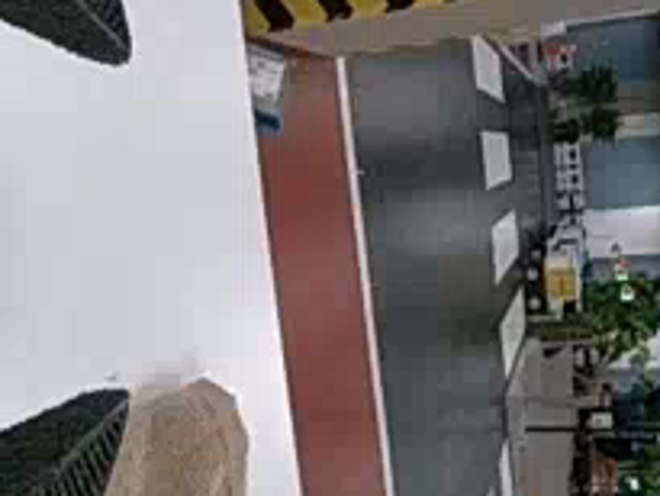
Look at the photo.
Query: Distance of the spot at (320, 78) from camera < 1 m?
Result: No
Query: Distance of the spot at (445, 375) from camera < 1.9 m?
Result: No
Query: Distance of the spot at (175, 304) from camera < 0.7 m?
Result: Yes
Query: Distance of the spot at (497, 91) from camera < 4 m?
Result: No
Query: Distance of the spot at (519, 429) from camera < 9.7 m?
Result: Yes
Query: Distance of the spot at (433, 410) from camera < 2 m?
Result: No
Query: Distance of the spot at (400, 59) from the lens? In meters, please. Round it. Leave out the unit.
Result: 4.0
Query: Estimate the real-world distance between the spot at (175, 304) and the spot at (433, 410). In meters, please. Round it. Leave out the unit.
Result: 3.9
